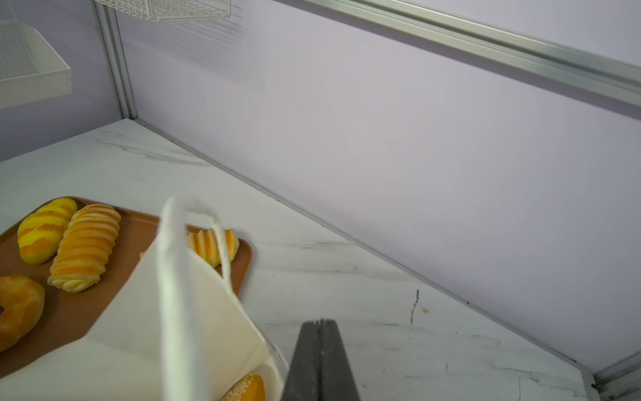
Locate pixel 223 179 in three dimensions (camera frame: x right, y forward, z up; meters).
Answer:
(-0.228, 0.623, 0.049)

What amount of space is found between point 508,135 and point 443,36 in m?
0.158

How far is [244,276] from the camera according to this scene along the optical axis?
0.455 meters

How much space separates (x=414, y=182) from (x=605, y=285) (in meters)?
0.305

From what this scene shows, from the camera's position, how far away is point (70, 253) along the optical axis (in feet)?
1.253

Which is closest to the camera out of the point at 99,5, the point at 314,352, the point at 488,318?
the point at 314,352

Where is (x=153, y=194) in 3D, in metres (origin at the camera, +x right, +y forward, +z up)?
(-0.346, 0.548, 0.014)

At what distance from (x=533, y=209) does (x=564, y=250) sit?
7.8 cm

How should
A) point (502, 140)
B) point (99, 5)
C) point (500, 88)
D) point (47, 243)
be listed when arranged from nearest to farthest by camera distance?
point (500, 88) → point (502, 140) → point (47, 243) → point (99, 5)

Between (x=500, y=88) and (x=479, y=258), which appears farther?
(x=479, y=258)

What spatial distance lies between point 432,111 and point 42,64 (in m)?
0.737

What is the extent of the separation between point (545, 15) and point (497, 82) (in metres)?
0.075

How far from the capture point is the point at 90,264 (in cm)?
38.4

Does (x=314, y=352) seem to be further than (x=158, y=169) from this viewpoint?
No

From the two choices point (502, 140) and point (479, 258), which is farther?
point (479, 258)

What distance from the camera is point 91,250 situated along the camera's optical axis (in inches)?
15.57

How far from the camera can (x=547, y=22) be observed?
288mm

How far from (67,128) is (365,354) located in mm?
821

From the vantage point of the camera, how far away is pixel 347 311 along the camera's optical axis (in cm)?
45.8

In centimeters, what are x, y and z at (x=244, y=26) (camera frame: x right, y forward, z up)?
(-13.8, 46.5, 29.6)

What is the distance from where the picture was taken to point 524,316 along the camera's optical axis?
49.9 cm

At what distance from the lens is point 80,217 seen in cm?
42.7

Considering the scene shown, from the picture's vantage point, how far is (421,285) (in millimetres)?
522
